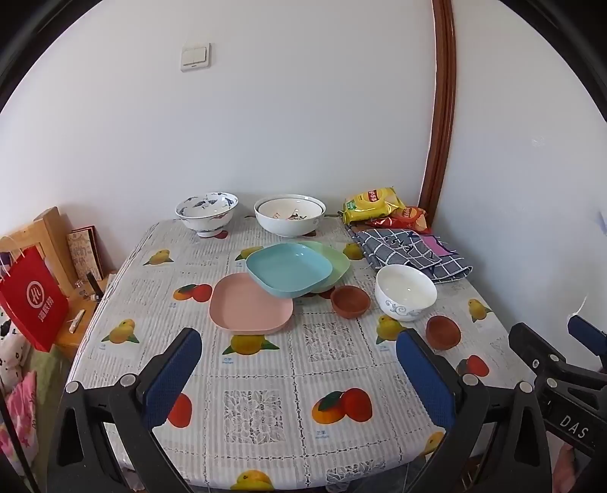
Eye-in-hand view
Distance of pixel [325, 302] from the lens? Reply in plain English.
In this image, the depth of pixel [325, 302] is roughly 43.4 centimetres.
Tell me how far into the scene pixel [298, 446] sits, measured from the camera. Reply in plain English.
As far as I can tell, pixel [298, 446] is 22.1 centimetres from the camera.
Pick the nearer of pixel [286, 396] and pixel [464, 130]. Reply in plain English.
Of pixel [286, 396] and pixel [464, 130], the one in front from the camera's view is pixel [286, 396].
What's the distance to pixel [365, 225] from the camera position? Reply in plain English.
The image puts pixel [365, 225] at a depth of 68.0 centimetres.
